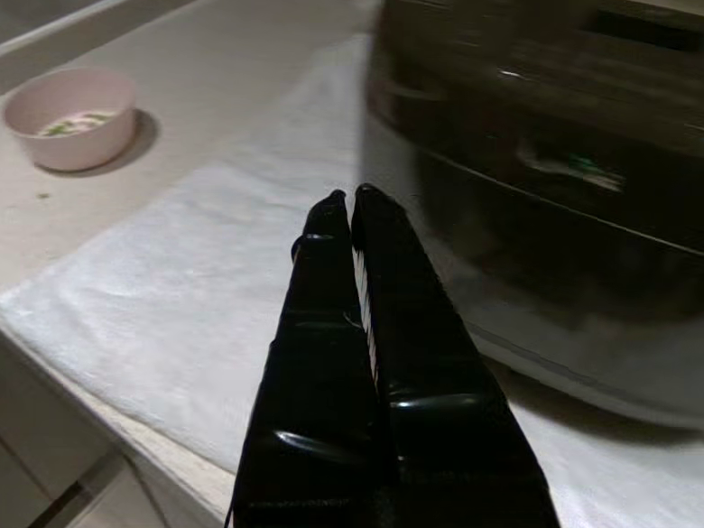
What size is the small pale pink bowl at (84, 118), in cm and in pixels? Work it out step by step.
True size: about 12.2 cm
Endpoints: (3, 121), (135, 117)
Size in pixels = sqrt((135 - 3)^2 + (121 - 117)^2) = 132 px
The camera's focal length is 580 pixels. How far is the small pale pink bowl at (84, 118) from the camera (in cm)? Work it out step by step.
Depth = focal length * true size / size in pixels = 580 * 12.2 / 132 = 53.6 cm
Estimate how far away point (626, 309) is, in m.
0.247
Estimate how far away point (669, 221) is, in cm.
21.3
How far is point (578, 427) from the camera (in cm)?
31.7
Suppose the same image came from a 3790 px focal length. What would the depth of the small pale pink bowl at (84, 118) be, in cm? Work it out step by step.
Depth = focal length * true size / size in pixels = 3790 * 12.2 / 132 = 350.3 cm
